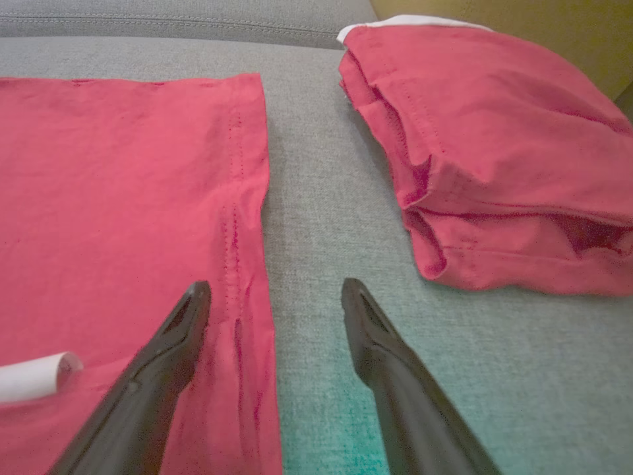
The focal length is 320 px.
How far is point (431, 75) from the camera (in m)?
0.155
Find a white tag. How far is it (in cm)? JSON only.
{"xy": [12, 382], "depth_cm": 8.4}
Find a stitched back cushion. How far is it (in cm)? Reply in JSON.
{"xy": [145, 22], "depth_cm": 37.3}
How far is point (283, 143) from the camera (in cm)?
17.1
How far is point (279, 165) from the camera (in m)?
0.159
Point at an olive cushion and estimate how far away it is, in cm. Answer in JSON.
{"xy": [573, 26], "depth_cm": 34.7}
